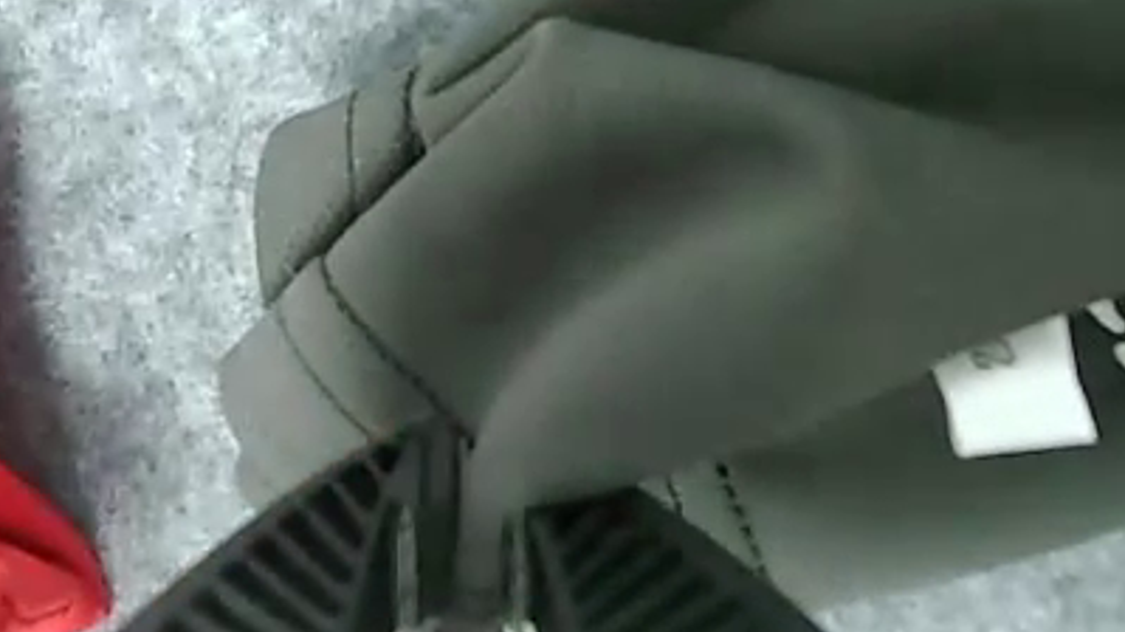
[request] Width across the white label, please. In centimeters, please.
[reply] 1.4 cm
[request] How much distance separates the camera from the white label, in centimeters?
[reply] 13.6 cm
